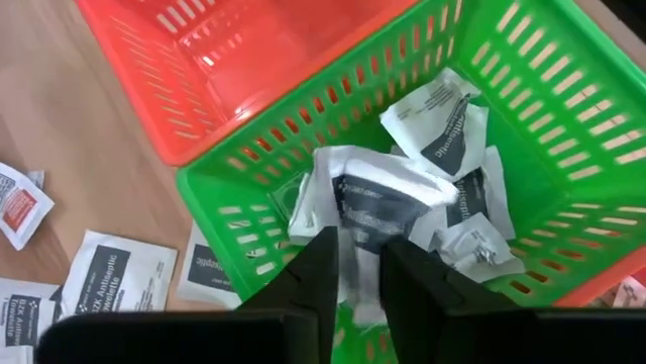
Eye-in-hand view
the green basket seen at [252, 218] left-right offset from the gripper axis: left 0.045 m
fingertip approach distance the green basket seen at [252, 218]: 0.036 m
